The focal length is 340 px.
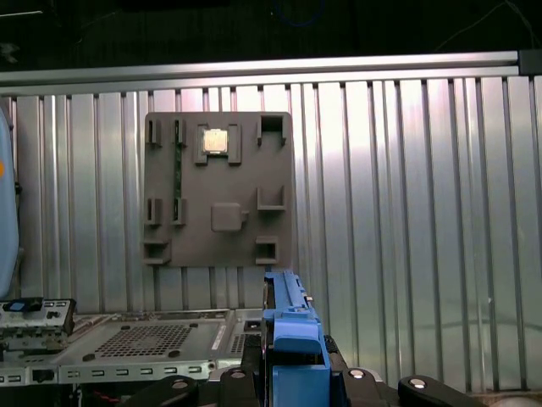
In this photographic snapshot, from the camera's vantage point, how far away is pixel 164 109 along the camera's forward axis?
0.48 meters

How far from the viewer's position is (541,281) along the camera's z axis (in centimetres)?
47.5

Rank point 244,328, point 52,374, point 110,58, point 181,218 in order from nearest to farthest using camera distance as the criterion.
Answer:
point 52,374
point 244,328
point 181,218
point 110,58

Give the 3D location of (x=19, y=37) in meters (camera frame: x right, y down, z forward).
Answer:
(-0.979, -0.660, 1.293)

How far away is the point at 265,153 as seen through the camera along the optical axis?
0.47 metres

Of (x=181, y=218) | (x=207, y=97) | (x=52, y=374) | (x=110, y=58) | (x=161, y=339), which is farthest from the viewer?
(x=110, y=58)

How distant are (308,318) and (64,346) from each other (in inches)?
12.72

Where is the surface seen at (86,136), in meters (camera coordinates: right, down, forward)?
(-0.265, -0.101, 0.478)

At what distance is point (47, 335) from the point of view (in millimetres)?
347

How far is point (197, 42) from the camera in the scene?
1.30m

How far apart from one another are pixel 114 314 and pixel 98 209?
0.15 metres

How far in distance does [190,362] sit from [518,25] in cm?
172.0

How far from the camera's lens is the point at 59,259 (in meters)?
0.47

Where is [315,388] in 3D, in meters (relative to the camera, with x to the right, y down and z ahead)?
(0.016, 0.065, 0.120)

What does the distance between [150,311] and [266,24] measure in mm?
1217

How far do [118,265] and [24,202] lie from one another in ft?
0.53

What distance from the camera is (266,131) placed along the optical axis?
470 millimetres

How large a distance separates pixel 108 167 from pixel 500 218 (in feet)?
1.86

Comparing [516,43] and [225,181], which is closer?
[225,181]

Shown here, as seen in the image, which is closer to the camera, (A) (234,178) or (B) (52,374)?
(B) (52,374)

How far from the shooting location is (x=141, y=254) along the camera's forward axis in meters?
0.44

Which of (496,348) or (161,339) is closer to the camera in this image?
(161,339)

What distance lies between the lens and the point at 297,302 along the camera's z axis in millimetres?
159
